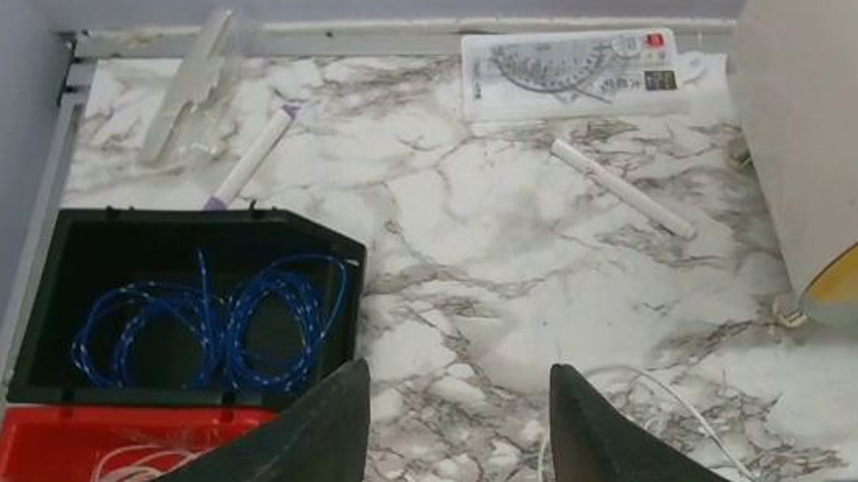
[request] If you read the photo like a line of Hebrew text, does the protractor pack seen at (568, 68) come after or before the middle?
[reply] Before
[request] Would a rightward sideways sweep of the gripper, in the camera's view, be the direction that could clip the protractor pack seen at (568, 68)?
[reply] Yes
